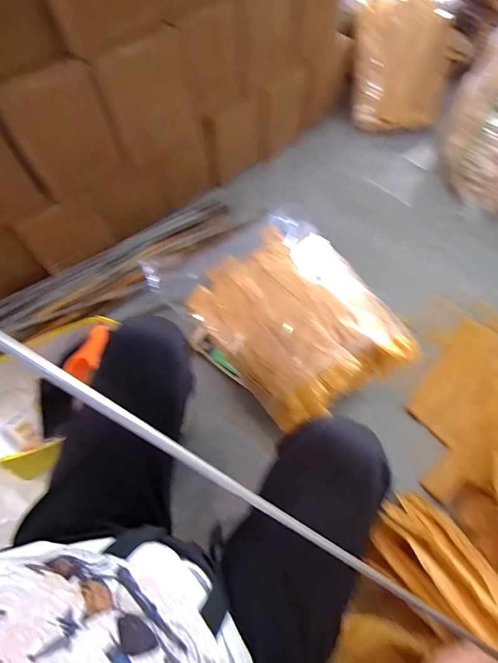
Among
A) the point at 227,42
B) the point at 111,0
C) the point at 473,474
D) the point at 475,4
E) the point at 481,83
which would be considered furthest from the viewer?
the point at 475,4

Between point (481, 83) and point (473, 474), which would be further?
point (481, 83)

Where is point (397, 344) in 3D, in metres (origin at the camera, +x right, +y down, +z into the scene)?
(0.279, 0.025, 0.669)

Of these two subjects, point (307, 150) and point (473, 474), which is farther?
point (307, 150)

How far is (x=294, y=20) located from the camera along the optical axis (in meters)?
0.91

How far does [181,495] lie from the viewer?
2.474 ft

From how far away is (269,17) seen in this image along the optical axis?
33.83 inches

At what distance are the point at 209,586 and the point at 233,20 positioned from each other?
1.06 meters

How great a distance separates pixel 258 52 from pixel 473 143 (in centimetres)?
64.2

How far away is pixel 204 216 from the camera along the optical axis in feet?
3.40

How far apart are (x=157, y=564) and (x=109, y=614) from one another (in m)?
0.13

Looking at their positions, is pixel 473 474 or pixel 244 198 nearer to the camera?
pixel 473 474

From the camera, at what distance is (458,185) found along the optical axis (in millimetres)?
1061

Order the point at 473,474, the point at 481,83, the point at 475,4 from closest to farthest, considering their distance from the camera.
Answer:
the point at 473,474 < the point at 481,83 < the point at 475,4

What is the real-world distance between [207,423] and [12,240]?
0.67 m

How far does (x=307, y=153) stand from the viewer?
1.25 metres

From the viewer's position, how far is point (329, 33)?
3.381ft

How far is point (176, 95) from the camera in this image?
0.84 meters

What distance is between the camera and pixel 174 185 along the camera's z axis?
1.05 metres

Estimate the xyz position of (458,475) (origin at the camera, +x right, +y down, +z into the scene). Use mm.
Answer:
(440, 304, 752)

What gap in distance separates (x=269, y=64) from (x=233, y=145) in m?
0.22

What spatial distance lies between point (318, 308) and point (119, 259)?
0.60 meters

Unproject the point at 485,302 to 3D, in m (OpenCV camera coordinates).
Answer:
(0.593, -0.071, 0.896)
